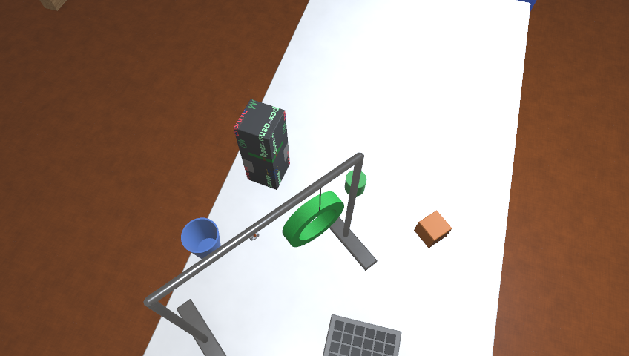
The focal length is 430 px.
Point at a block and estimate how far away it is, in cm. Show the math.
Location: (432, 228)
Edges: (420, 238), (444, 219)
Size in the image = √((444 − 420)² + (238 − 219)²) = 31 px
Actual size ≈ 6.0 cm
Depth = focal length × actual size ÷ size in the image = 430 × 6.0 ÷ 31 = 83.2 cm
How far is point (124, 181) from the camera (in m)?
1.84
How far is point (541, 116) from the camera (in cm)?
201.1
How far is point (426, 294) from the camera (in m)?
0.82
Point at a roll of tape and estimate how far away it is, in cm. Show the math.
Location: (310, 213)
Edges: (287, 239), (338, 198)
Size in the image = √((338 − 287)² + (239 − 198)²) = 65 px
Actual size ≈ 10.4 cm
Depth = focal length × actual size ÷ size in the image = 430 × 10.4 ÷ 65 = 68.8 cm
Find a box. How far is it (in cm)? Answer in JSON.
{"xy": [263, 143], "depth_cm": 77.6}
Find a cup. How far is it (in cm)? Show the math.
Location: (201, 236)
Edges: (185, 247), (216, 226)
Size in the image = √((216 − 185)² + (247 − 226)²) = 37 px
Actual size ≈ 7.0 cm
Depth = focal length × actual size ÷ size in the image = 430 × 7.0 ÷ 37 = 81.4 cm
